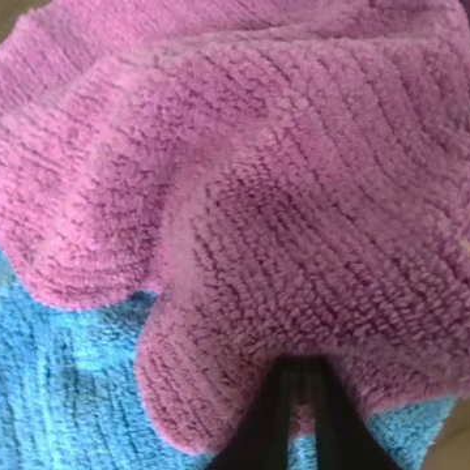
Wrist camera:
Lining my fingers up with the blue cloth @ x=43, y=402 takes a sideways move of 8.8 cm left.
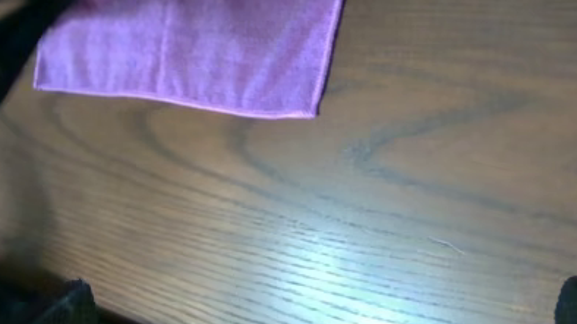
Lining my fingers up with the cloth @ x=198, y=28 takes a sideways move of 9.5 cm left.
